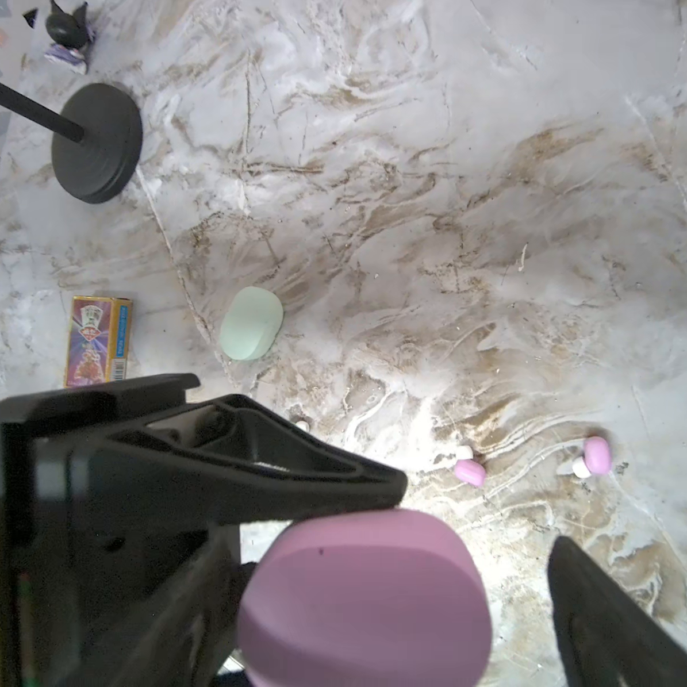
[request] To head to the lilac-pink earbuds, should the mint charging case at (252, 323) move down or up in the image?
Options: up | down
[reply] down
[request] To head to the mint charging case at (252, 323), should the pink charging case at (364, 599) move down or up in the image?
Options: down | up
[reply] up
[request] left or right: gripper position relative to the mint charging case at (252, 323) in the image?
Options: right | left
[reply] right
